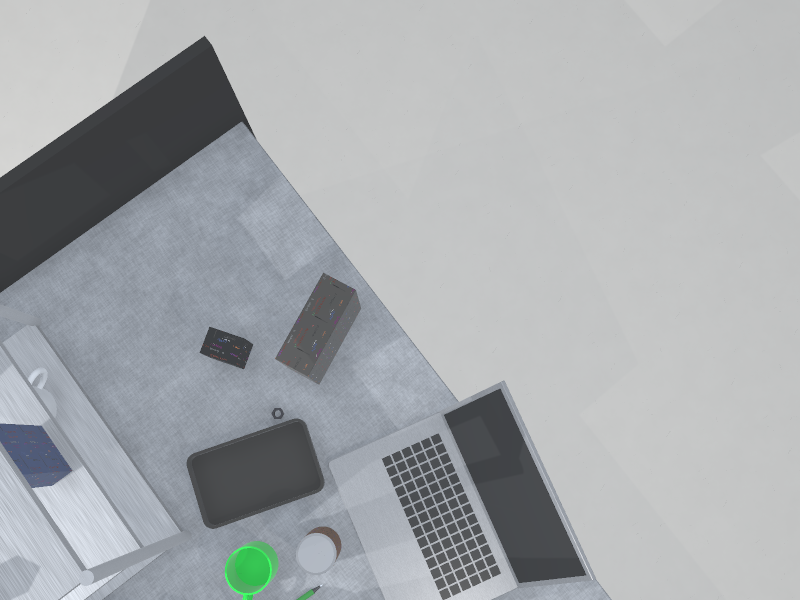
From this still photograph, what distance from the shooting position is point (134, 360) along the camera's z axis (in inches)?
60.63

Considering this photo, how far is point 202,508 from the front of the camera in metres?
1.477

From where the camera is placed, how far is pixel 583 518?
2084mm

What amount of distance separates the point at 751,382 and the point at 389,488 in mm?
1125

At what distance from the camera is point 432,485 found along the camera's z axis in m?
1.489

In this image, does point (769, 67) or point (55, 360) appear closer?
point (55, 360)

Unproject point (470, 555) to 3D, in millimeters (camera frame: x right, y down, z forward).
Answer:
(123, 445, 1470)

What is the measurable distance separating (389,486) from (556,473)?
0.743 m

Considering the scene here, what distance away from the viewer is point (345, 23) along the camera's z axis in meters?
2.306

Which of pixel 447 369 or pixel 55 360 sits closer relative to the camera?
pixel 55 360

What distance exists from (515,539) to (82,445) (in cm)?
77.6

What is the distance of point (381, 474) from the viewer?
58.80 inches

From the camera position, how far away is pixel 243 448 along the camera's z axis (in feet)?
4.954

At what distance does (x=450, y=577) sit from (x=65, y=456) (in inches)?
26.30

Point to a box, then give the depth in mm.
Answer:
[226,348], 1454 mm

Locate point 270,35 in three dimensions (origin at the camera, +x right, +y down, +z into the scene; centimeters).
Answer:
(-35.3, -72.1, 230.1)

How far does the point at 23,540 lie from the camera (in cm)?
102.1

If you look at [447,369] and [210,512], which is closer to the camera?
[210,512]
